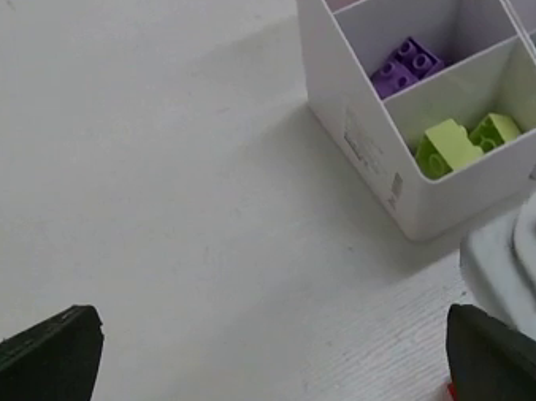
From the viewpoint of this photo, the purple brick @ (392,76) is 377 mm away.
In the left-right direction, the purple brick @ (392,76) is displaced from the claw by 67 mm to the right.
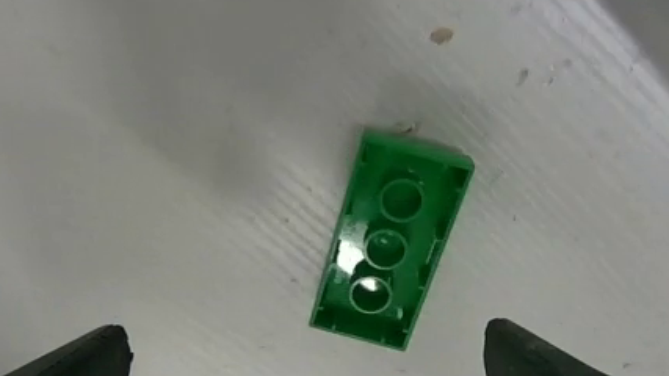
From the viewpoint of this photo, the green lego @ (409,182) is 171 mm away.
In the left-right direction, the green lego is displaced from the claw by 28 mm to the right.
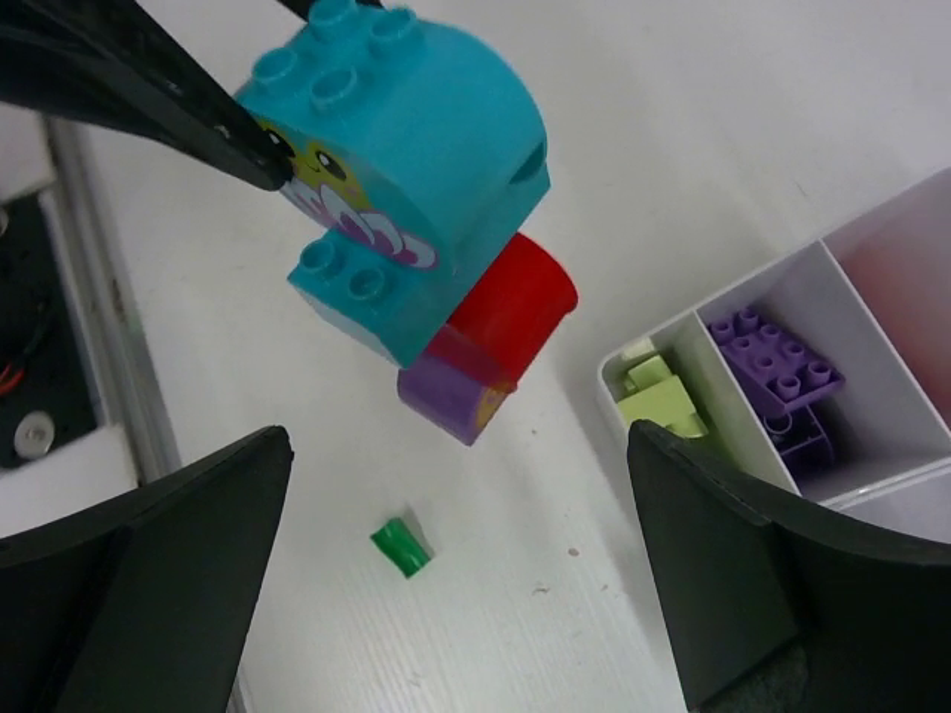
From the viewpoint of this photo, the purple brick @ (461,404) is 166 mm away.
